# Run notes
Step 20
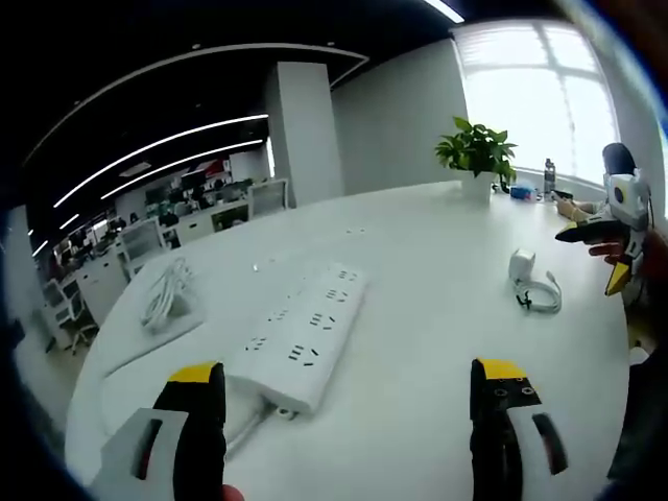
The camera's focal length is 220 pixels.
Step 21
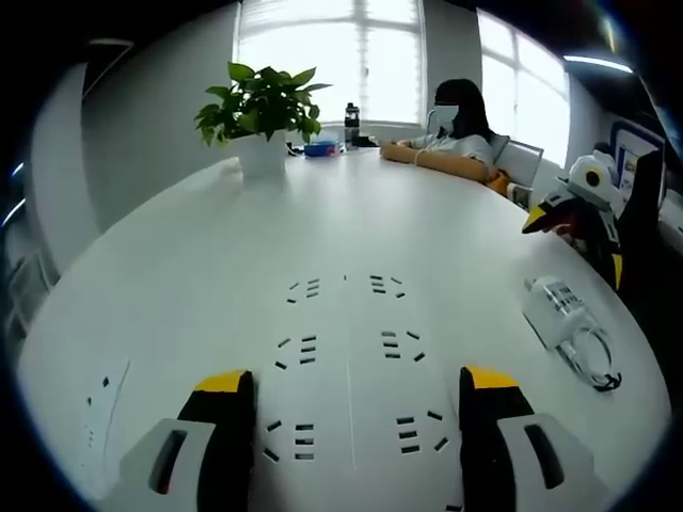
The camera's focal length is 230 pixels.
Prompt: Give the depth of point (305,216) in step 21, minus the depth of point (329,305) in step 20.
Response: 0.07 m

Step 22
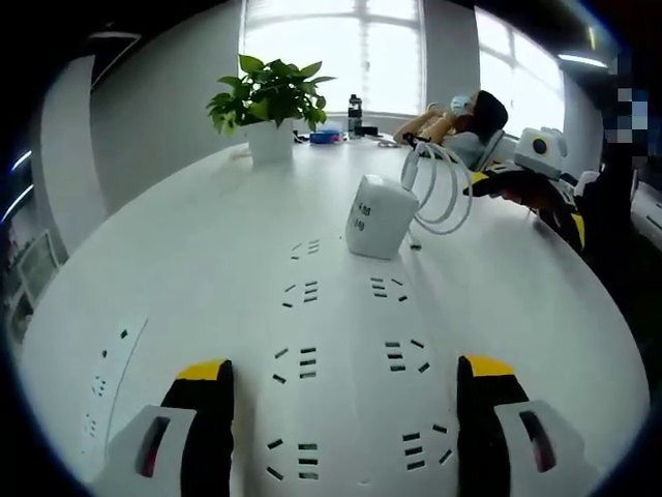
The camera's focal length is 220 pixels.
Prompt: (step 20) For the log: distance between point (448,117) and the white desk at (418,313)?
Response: About 2.57 m

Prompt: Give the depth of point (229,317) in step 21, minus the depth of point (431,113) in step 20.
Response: -1.84 m

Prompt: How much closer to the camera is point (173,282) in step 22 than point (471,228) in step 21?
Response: 0.10 m

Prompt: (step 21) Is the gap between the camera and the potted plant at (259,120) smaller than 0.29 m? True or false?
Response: False

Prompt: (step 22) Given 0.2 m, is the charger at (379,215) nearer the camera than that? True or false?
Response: True

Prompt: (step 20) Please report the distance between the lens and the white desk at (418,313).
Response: About 0.24 m

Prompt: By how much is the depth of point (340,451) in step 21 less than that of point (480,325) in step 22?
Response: 0.07 m

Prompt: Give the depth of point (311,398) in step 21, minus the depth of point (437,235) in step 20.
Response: -0.37 m

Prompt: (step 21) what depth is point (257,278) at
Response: About 0.19 m

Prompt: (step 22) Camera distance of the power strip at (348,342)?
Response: About 0.10 m

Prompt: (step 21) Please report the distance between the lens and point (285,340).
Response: About 0.11 m

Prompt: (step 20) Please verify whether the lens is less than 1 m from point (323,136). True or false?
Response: False

